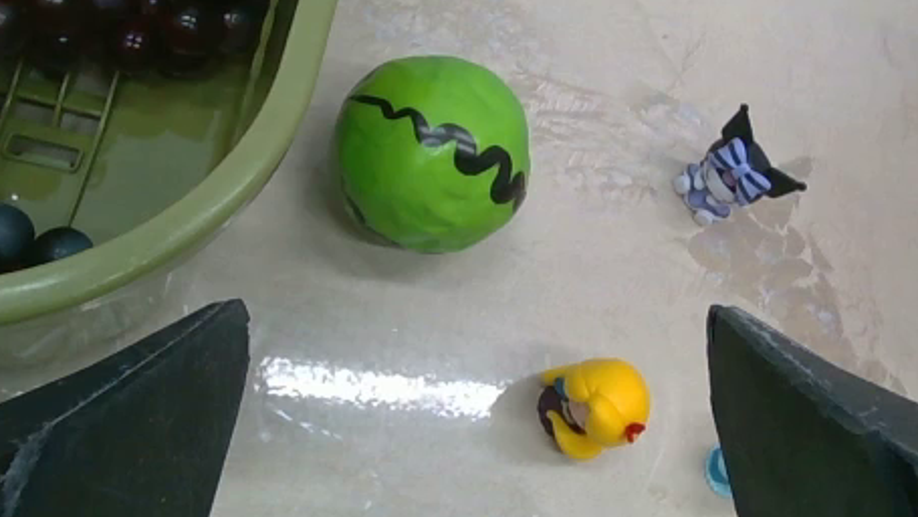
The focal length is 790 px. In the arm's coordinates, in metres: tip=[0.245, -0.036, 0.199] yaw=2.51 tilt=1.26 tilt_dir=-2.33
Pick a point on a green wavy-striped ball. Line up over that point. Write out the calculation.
Green wavy-striped ball: at (430, 132)
Where the gripper would land: (312, 425)
Offset right in the picture ≈ 0.021 m
Offset up in the picture ≈ 0.096 m
Picture right, in the arm's axes = (cos(yaw), sin(yaw)) = (cos(2.51), sin(2.51)) = (-0.807, 0.590)
Picture up, in the arm's axes = (-sin(yaw), cos(yaw)) = (-0.590, -0.807)
Move = offset right × picture right + offset up × picture up = 0.021 × (-0.807, 0.590) + 0.096 × (-0.590, -0.807) = (-0.074, -0.065) m
New position = tip + move = (0.245, -0.036) + (-0.074, -0.065) = (0.171, -0.101) m
Length of the move = √((-0.074)² + (-0.065)²) = 0.098 m
Lined up to begin with (within 0.02 m)? 0.098 ≥ 0.02, so no
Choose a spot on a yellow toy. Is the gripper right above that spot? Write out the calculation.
Yellow toy: at (592, 406)
Where the gripper would land: (312, 425)
Offset right in the picture ≈ 0.098 m
Offset up in the picture ≈ 0.006 m
Picture right, in the arm's axes = (cos(yaw), sin(yaw)) = (cos(2.51), sin(2.51)) = (-0.807, 0.590)
Picture up, in the arm's axes = (-sin(yaw), cos(yaw)) = (-0.590, -0.807)
Move = offset right × picture right + offset up × picture up = 0.098 × (-0.807, 0.590) + 0.006 × (-0.590, -0.807) = (-0.083, 0.053) m
New position = tip + move = (0.245, -0.036) + (-0.083, 0.053) = (0.162, 0.017) m
Length of the move = √((-0.083)² + 0.053²) = 0.098 m
Lined up (within 0.02 m)? 0.098 ≥ 0.02, so no
